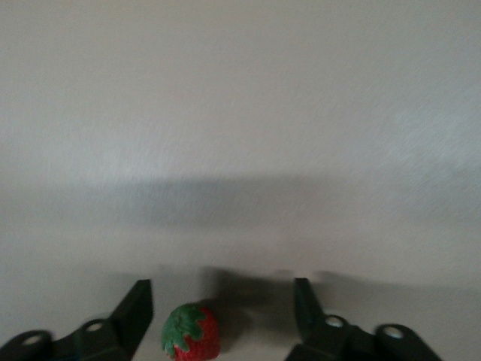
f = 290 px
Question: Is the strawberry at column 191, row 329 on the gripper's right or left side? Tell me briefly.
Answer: From what I can see, left.

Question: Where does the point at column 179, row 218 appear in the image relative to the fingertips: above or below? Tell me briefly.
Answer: The point at column 179, row 218 appears above the fingertips in the image.

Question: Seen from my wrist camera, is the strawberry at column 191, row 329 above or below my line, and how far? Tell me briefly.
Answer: Move 16 mm down.

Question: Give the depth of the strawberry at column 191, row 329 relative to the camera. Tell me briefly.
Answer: Estimated at 152 mm.

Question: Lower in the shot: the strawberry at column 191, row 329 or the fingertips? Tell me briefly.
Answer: In the shot, the strawberry at column 191, row 329 appears lower than the fingertips.

